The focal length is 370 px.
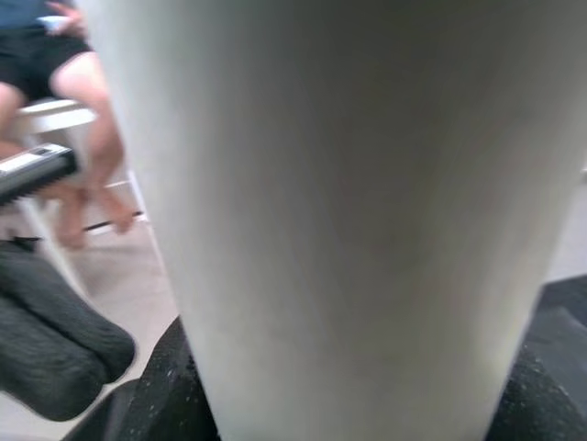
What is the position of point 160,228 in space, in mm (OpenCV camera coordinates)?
(-20, 1, 56)

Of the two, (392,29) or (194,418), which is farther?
(194,418)

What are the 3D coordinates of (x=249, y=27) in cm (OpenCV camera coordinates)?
(-0.5, -1.9, 3.7)

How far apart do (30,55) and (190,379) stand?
108.9 centimetres

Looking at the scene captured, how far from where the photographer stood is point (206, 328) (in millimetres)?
59

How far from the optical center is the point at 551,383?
0.063m

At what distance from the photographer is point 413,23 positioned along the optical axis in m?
0.035

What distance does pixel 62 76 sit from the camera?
875 millimetres

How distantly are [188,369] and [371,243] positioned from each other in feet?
0.135

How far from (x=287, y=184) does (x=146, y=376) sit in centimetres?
4.5

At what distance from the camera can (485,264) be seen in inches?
1.91

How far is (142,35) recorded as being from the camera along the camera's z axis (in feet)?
0.134

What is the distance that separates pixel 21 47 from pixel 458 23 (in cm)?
112.3

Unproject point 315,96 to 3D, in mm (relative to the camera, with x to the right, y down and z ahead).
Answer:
(2, -13, 38)

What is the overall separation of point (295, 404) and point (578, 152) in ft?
0.176

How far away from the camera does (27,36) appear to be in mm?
857

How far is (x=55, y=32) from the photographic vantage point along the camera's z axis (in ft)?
2.852

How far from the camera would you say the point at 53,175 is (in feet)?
0.528

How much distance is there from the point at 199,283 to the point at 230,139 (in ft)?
0.078

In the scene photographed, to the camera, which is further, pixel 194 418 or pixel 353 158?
pixel 194 418
